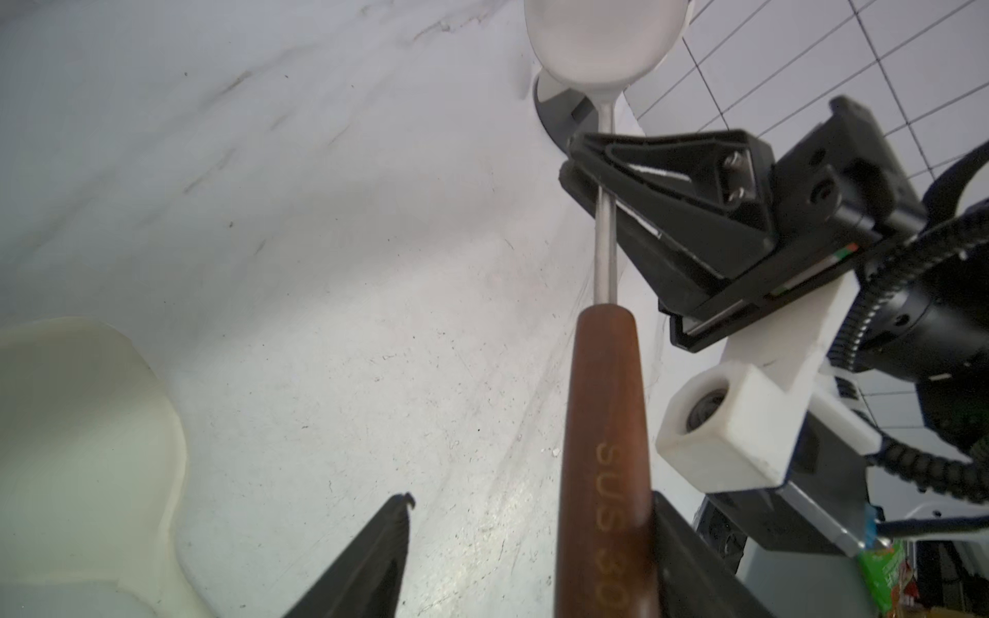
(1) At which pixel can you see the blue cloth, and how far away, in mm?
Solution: I don't see a blue cloth.
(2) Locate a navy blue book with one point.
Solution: I can't answer that: there isn't a navy blue book in the photo.
